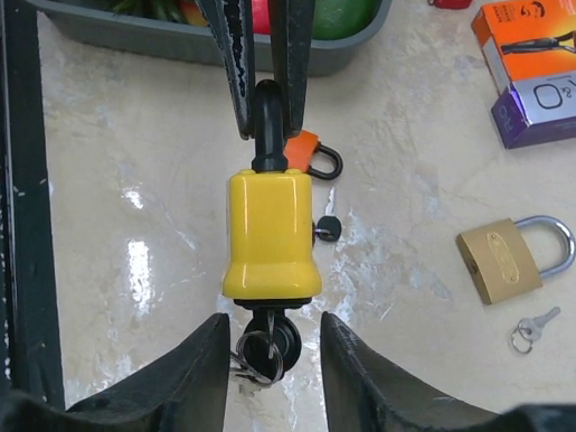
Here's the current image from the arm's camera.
real length of the yellow OPEL padlock at pixel (494,251): 10.4 cm
the yellow OPEL padlock at pixel (494,251) est. width: 6.4 cm
